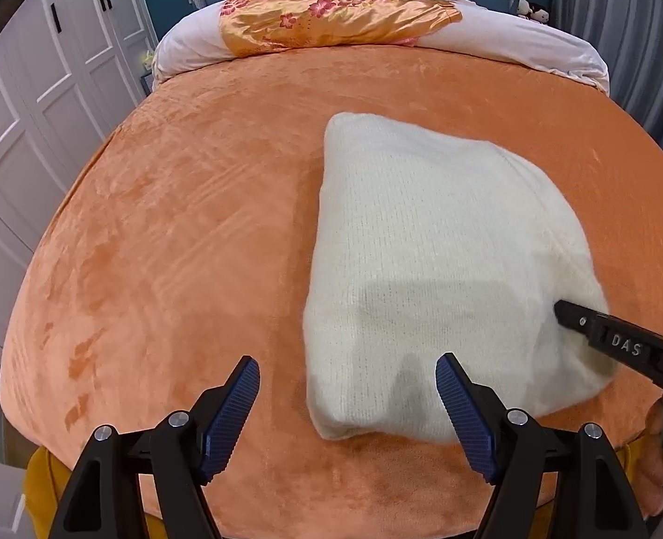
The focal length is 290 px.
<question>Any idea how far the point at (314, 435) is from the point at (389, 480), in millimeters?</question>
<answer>about 59 mm</answer>
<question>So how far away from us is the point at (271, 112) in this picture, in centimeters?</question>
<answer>about 43.1 cm</answer>
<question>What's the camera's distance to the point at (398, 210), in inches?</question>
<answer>about 6.7 in</answer>
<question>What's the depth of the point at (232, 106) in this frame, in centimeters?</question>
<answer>about 48.2 cm</answer>
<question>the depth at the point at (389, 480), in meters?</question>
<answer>about 0.148 m</answer>
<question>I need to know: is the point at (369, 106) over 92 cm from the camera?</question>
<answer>no</answer>
